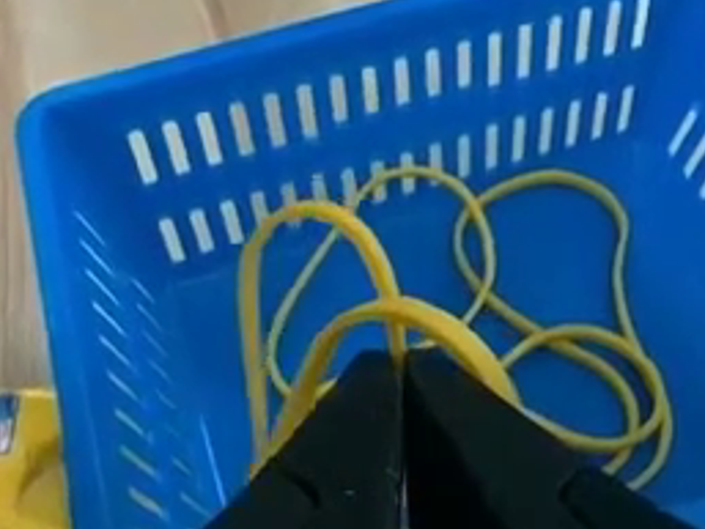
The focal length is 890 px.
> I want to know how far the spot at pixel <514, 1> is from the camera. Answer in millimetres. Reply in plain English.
The range from the camera to the spot at pixel <514, 1> is 182 millimeters.
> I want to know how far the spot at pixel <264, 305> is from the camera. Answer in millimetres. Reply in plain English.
The range from the camera to the spot at pixel <264, 305> is 202 millimeters.
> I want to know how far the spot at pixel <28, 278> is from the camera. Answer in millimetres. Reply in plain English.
The range from the camera to the spot at pixel <28, 278> is 213 millimeters.
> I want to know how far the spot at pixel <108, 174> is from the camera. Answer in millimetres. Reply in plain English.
The range from the camera to the spot at pixel <108, 174> is 177 millimeters.
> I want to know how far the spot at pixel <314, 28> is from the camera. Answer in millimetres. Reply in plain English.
The range from the camera to the spot at pixel <314, 28> is 173 millimeters.
